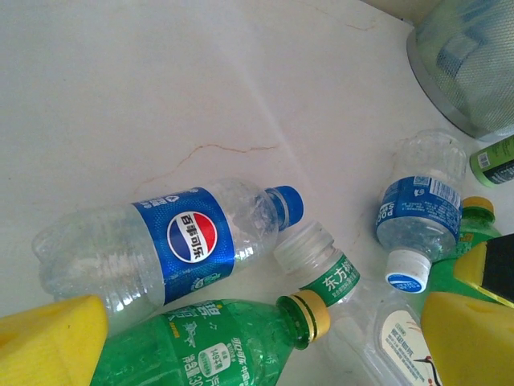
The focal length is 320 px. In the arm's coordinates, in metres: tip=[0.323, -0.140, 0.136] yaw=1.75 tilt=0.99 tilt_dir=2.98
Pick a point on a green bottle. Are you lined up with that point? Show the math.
Green bottle: at (217, 342)
Where the gripper would land if lowered vertically: (198, 324)
Error right in the image ≈ 0.009 m
Error up in the image ≈ -0.008 m
Image right, in the arm's axes = (cos(yaw), sin(yaw)) = (cos(1.75), sin(1.75)) = (-0.178, 0.984)
Image up, in the arm's axes = (-sin(yaw), cos(yaw)) = (-0.984, -0.178)
Move = error right * image right + error up * image up = 0.009 * (-0.178, 0.984) + (-0.008) * (-0.984, -0.178) = (0.006, 0.010) m
Target = tip + move = (0.323, -0.140) + (0.006, 0.010) = (0.329, -0.130) m
Distance to move = sqrt(0.006^2 + 0.010^2) = 0.012 m
Lined up (within 0.02 m)? 0.012 < 0.02, so yes
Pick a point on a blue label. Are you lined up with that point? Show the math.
Blue label: at (186, 221)
Where the gripper would land if lowered vertically: (198, 324)
Error right in the image ≈ -0.010 m
Error up in the image ≈ 0.049 m
Image right, in the arm's axes = (cos(yaw), sin(yaw)) = (cos(1.75), sin(1.75)) = (-0.178, 0.984)
Image up, in the arm's axes = (-sin(yaw), cos(yaw)) = (-0.984, -0.178)
Move = error right * image right + error up * image up = -0.010 * (-0.178, 0.984) + 0.049 * (-0.984, -0.178) = (-0.046, -0.019) m
Target = tip + move = (0.323, -0.140) + (-0.046, -0.019) = (0.277, -0.159) m
Distance to move = sqrt((-0.046)^2 + (-0.019)^2) = 0.050 m
Lined up (within 0.02 m)? 0.050 >= 0.02, so no
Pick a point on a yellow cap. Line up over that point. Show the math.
Yellow cap: at (471, 203)
Where the gripper would land if lowered vertically: (198, 324)
Error right in the image ≈ 0.277 m
Error up in the image ≈ 0.119 m
Image right, in the arm's axes = (cos(yaw), sin(yaw)) = (cos(1.75), sin(1.75)) = (-0.178, 0.984)
Image up, in the arm's axes = (-sin(yaw), cos(yaw)) = (-0.984, -0.178)
Move = error right * image right + error up * image up = 0.277 * (-0.178, 0.984) + 0.119 * (-0.984, -0.178) = (-0.166, 0.251) m
Target = tip + move = (0.323, -0.140) + (-0.166, 0.251) = (0.157, 0.111) m
Distance to move = sqrt((-0.166)^2 + 0.251^2) = 0.301 m
Lined up before the move (within 0.02 m)? 0.301 >= 0.02, so no
